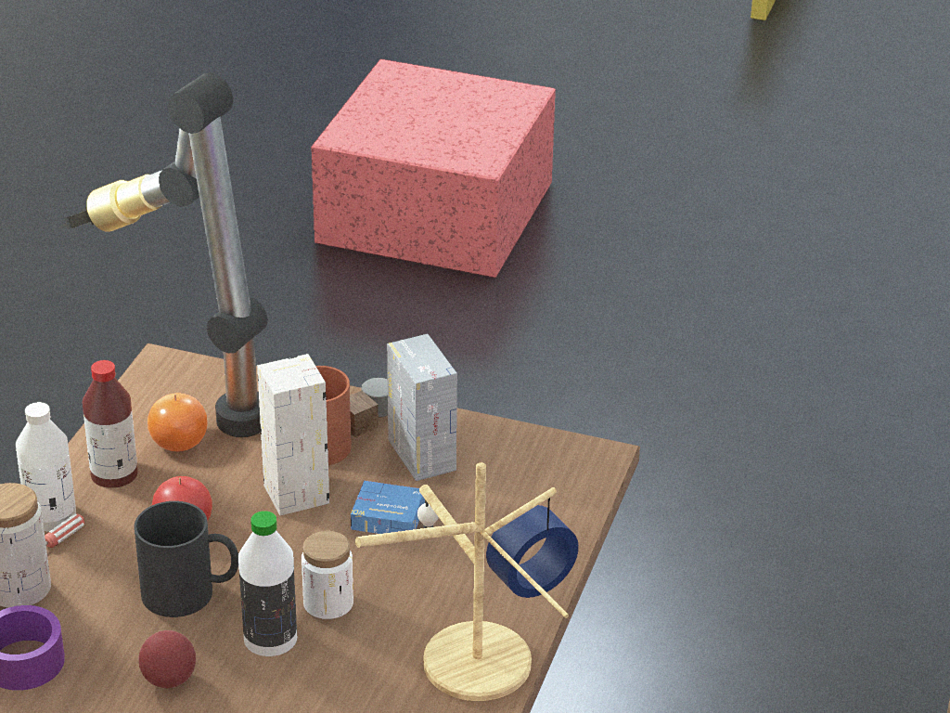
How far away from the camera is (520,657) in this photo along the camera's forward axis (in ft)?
8.472

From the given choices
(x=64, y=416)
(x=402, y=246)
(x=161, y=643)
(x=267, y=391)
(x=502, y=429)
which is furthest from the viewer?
(x=402, y=246)

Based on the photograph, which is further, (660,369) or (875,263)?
(875,263)

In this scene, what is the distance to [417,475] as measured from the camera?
2871 mm

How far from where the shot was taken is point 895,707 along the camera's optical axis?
3459 millimetres

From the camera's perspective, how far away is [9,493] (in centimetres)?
261.5

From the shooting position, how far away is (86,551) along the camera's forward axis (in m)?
2.750

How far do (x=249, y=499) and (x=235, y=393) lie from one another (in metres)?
0.163

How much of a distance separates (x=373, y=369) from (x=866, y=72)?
1.699m

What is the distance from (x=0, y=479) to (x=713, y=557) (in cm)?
129.4

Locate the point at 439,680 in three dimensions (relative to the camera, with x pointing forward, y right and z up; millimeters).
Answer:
(2549, -42, -383)

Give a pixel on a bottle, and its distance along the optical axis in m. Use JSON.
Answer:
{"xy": [109, 429], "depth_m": 2.800}

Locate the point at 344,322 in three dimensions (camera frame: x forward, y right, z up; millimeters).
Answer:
(4325, -262, 68)

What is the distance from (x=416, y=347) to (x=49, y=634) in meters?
0.612

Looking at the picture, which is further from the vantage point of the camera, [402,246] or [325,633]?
[402,246]

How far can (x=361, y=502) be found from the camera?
279.5 centimetres

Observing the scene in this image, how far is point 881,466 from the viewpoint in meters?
3.968

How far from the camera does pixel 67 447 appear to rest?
2.741 meters

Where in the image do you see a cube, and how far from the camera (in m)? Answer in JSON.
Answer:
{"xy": [363, 414], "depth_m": 2.940}
